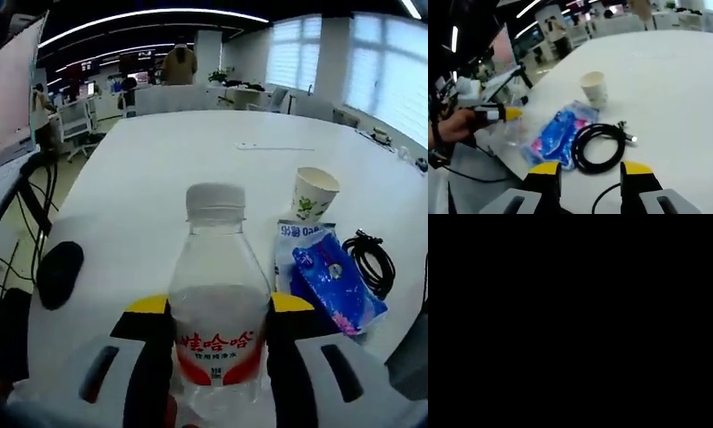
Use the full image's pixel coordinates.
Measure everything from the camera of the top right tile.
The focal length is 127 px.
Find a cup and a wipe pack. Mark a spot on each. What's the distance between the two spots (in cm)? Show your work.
Cup: at (593, 88), depth ~ 28.0 cm
Wipe pack: at (554, 136), depth ~ 27.1 cm
Gap across the image ~ 14.0 cm
Depth gap = 28.0 - 27.1 = 0.9 cm
Total distance = sqrt(gap across the image**2 + depth gap**2) = sqrt(14.0**2 + 0.9**2) = 14.0 cm
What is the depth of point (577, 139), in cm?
25.3
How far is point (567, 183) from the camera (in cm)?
20.5
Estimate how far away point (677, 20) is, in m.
2.14
